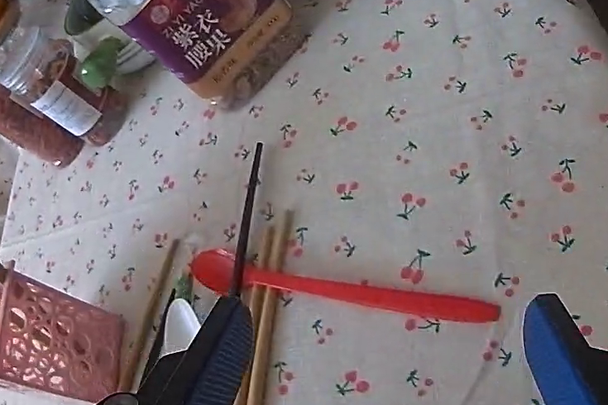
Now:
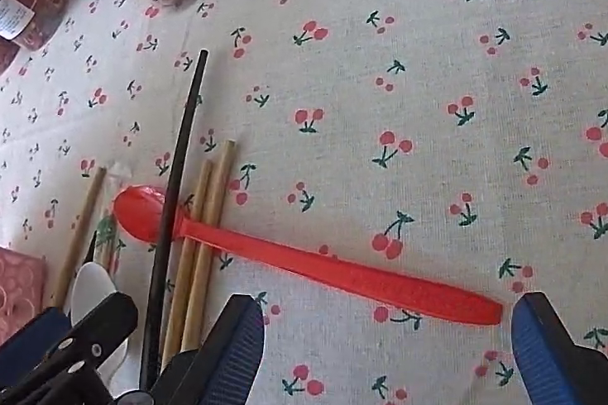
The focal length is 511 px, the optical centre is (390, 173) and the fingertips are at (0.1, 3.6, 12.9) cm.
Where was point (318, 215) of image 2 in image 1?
[358, 258]
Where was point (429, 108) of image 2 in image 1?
[437, 173]
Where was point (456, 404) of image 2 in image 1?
[471, 384]
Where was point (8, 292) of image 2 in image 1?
[93, 341]
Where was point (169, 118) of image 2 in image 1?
[233, 197]
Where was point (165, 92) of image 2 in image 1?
[228, 177]
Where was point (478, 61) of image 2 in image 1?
[470, 135]
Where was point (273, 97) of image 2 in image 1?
[318, 176]
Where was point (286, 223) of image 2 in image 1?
[334, 266]
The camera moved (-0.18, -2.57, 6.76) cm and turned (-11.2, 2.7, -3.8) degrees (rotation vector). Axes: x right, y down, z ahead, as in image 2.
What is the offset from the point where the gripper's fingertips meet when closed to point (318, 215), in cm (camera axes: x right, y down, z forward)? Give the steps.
Match in image 1: (358, 258)
Lens distortion: small
Without the rotation = (358, 258) rotated by (11.2, -2.7, 3.8) degrees = (332, 154)
Shift in y = 154 − 215 = -61 px
Pixels from centre = 154 − 173 = -19 px
Depth = (focal length × move down − pixels from centre × move ahead) ÷ shift = (511 × (-2.57) − (-19) × 6.76) ÷ (-61) = (-1313.27 − (-128.44)) ÷ (-61) = -1184.83 ÷ (-61) = 19.4 cm
Right of the camera = (x − centre x) × depth ÷ focal length = (318 − 390) × 19.4 ÷ 511 = -2.7 cm
Down from the camera = (y − centre y) × depth ÷ focal length = (215 − 173) × 19.4 ÷ 511 = 1.6 cm
Offset = (right, down, depth) − fingertips = (-2.7, 1.6, 19.4) − (0.1, 3.6, 12.9) = (-2.8, -2.0, 6.5) cm
Would closing now pinch that exact spot? no
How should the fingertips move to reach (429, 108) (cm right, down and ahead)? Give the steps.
Match in image 1: (437, 173)
Lens distortion: small
Without the rotation = (437, 173) rotated by (11.2, -2.7, 3.8) degrees = (417, 74)
Shift in y = 74 − 108 = -34 px
Pixels from centre = 74 − 173 = -99 px
Depth = (focal length × move down − pixels from centre × move ahead) ÷ shift = (511 × (-2.57) − (-99) × 6.76) ÷ (-34) = (-1313.27 − (-669.24)) ÷ (-34) = -644.03 ÷ (-34) = 18.9 cm
Right of the camera = (x − centre x) × depth ÷ focal length = (429 − 390) × 18.9 ÷ 511 = 1.4 cm
Down from the camera = (y − centre y) × depth ÷ focal length = (108 − 173) × 18.9 ÷ 511 = -2.4 cm
Offset = (right, down, depth) − fingertips = (1.4, -2.4, 18.9) − (0.1, 3.6, 12.9) = (1.3, -6.0, 6.0) cm
Would closing now pinch that exact spot? no
